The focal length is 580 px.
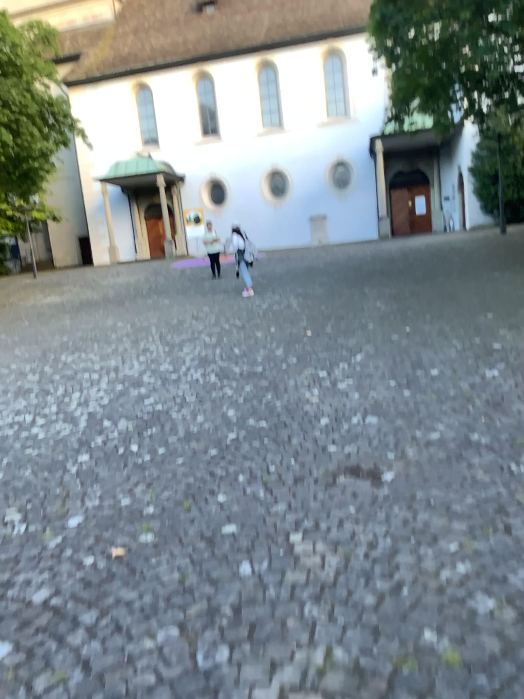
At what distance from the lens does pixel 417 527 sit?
8.96 ft

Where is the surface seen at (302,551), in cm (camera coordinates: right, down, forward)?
(19, 95, 262)

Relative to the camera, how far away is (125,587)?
2.46m

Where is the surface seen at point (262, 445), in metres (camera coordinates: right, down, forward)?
(0.01, 0.74, 4.14)

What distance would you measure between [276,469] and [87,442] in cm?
182

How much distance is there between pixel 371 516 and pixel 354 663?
109 cm

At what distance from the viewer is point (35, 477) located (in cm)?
405

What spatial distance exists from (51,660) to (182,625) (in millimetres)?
468

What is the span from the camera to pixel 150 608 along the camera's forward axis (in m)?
2.29

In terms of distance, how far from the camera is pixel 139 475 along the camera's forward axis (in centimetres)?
383

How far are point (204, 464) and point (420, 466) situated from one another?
1.41 meters

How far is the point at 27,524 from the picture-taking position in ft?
10.7

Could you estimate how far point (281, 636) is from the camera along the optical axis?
80.1 inches

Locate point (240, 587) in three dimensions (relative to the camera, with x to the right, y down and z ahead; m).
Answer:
(-0.09, 1.01, 2.38)

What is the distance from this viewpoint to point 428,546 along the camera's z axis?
8.35ft

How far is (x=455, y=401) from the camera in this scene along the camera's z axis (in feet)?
14.8
